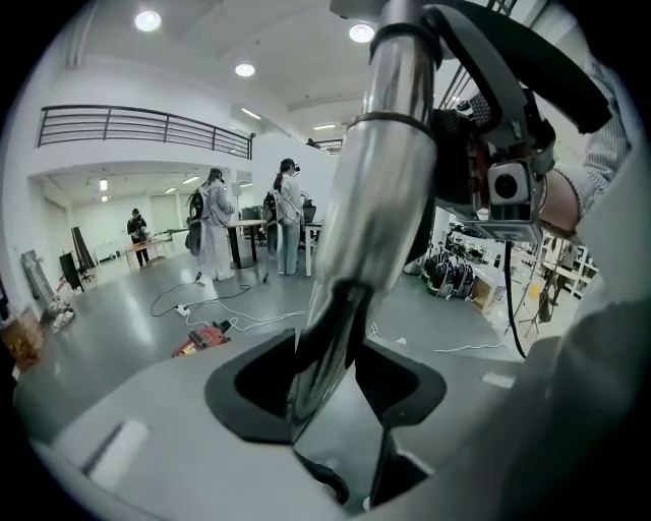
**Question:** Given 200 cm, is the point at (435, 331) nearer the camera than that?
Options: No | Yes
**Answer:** Yes

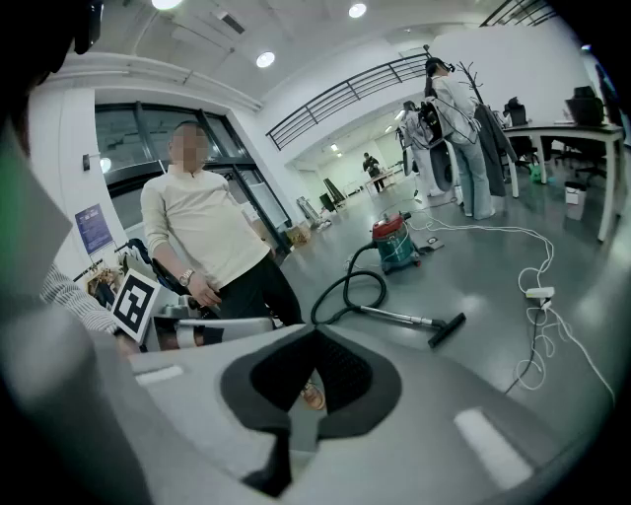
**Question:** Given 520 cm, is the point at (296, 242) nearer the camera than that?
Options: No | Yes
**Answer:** Yes

